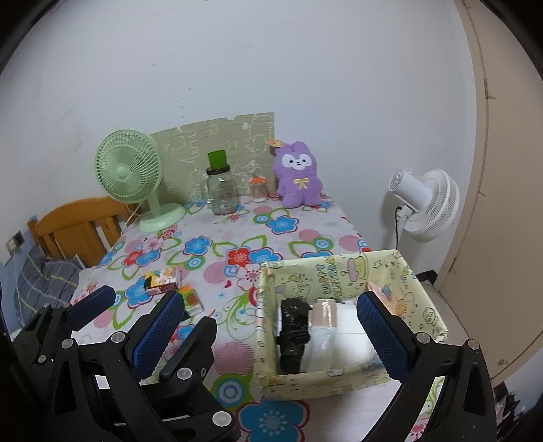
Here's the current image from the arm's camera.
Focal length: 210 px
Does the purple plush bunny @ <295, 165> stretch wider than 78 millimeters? Yes.
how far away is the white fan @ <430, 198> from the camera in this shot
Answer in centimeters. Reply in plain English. The white fan @ <430, 198> lies at roughly 57.0 centimeters from the camera.
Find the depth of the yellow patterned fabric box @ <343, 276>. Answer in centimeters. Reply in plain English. The yellow patterned fabric box @ <343, 276> appears at a camera distance of 27.3 centimeters.
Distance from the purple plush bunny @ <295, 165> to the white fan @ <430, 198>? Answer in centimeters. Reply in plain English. The Euclidean distance from the white fan @ <430, 198> to the purple plush bunny @ <295, 165> measures 50.0 centimeters.
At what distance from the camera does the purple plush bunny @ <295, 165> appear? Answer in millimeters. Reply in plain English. Looking through the camera, the purple plush bunny @ <295, 165> is about 599 millimeters away.
